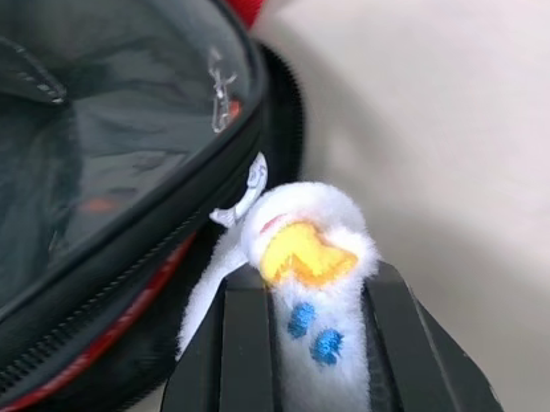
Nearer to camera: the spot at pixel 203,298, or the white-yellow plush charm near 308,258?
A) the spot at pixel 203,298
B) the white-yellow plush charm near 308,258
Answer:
B
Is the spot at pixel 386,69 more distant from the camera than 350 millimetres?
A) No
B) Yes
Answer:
A
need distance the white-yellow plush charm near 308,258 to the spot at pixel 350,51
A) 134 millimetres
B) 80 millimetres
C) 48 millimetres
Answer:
A
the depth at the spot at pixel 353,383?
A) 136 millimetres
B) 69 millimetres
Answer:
B
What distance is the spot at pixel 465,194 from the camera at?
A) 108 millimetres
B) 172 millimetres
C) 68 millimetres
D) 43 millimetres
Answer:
B
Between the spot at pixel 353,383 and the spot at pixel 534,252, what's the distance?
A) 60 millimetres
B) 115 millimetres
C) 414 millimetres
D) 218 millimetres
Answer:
B
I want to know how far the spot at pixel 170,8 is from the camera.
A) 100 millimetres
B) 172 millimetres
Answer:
B
